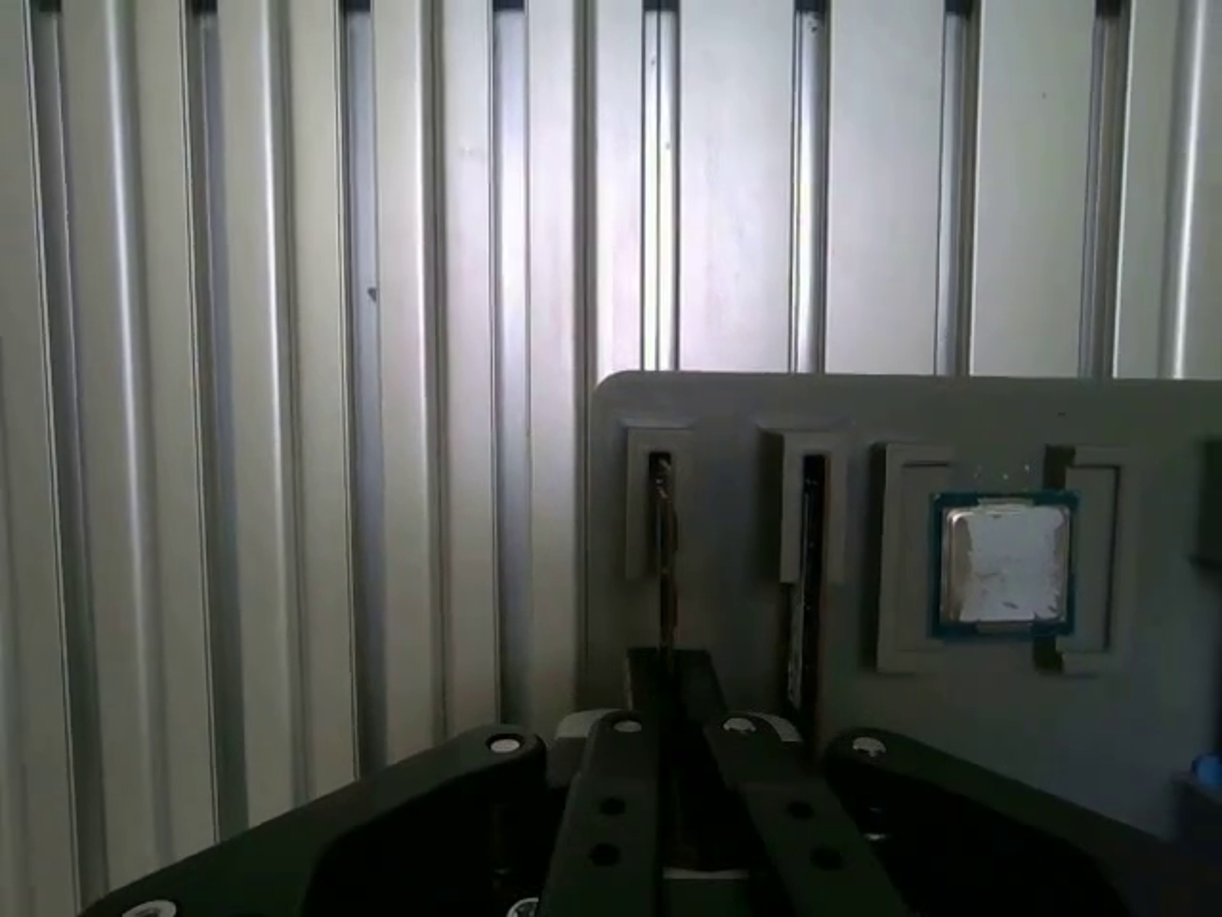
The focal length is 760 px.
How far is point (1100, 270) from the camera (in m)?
0.20
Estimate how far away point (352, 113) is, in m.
0.20
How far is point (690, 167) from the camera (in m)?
0.20
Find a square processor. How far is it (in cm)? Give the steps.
Pixel: (1003, 545)
Edge pixels: (1003, 495), (1003, 635)
Apparent span = 635 − 495 = 140 px
Real span ≈ 3.6 cm
Depth = focal length × real span ÷ apparent span = 760 × 3.6 ÷ 140 = 19.5 cm
